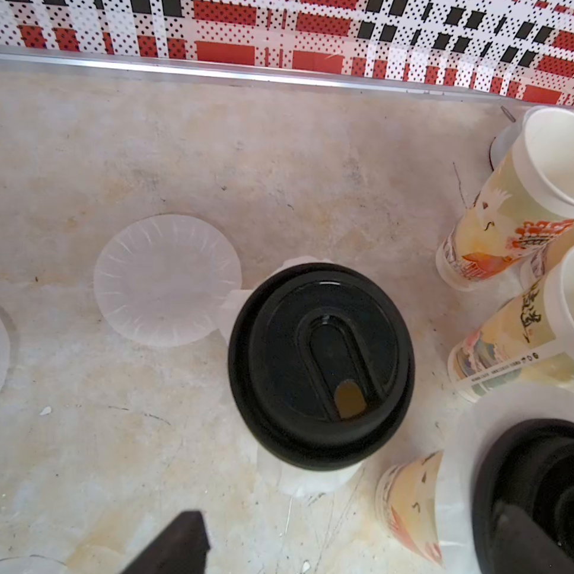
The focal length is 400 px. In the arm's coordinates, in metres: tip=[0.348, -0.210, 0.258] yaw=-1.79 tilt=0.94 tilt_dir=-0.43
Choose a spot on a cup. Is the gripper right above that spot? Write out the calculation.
Cup: pixel (501, 232)
Spot straight below the gripper: (259, 512)
Error right in the picture ≈ 0.174 m
Error up in the picture ≈ 0.202 m
Picture right, in the arm's axes = (cos(yaw), sin(yaw)) = (cos(-1.79), sin(-1.79)) = (-0.217, -0.976)
Picture up, in the arm's axes = (-sin(yaw), cos(yaw)) = (0.976, -0.217)
Move = error right × picture right + error up × picture up = 0.174 × (-0.217, -0.976) + 0.202 × (0.976, -0.217) = (0.159, -0.214) m
New position = tip + move = (0.348, -0.210) + (0.159, -0.214) = (0.507, -0.424) m
Length of the move = √(0.159² + (-0.214)²) = 0.267 m
Lined up (within 0.02 m)? 0.267 ≥ 0.02, so no
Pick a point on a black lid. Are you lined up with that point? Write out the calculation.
Black lid: pixel (319, 350)
Spot straight below the gripper: (259, 512)
Error right in the picture ≈ 0.005 m
Error up in the picture ≈ 0.062 m
Picture right, in the arm's axes = (cos(yaw), sin(yaw)) = (cos(-1.79), sin(-1.79)) = (-0.217, -0.976)
Picture up, in the arm's axes = (-sin(yaw), cos(yaw)) = (0.976, -0.217)
Move = error right × picture right + error up × picture up = 0.005 × (-0.217, -0.976) + 0.062 × (0.976, -0.217) = (0.059, -0.018) m
New position = tip + move = (0.348, -0.210) + (0.059, -0.018) = (0.407, -0.228) m
Length of the move = √(0.059² + (-0.018)²) = 0.062 m
Lined up (within 0.02 m)? 0.062 ≥ 0.02, so no
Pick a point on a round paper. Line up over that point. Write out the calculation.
Round paper: pixel (165, 276)
Spot straight below the gripper: (259, 512)
Error right in the picture ≈ -0.099 m
Error up in the picture ≈ 0.176 m
Picture right, in the arm's axes = (cos(yaw), sin(yaw)) = (cos(-1.79), sin(-1.79)) = (-0.217, -0.976)
Picture up, in the arm's axes = (-sin(yaw), cos(yaw)) = (0.976, -0.217)
Move = error right × picture right + error up × picture up = -0.099 × (-0.217, -0.976) + 0.176 × (0.976, -0.217) = (0.193, 0.058) m
New position = tip + move = (0.348, -0.210) + (0.193, 0.058) = (0.541, -0.152) m
Length of the move = √(0.193² + 0.058²) = 0.202 m
Lined up before moving (within 0.02 m)? 0.202 ≥ 0.02, so no
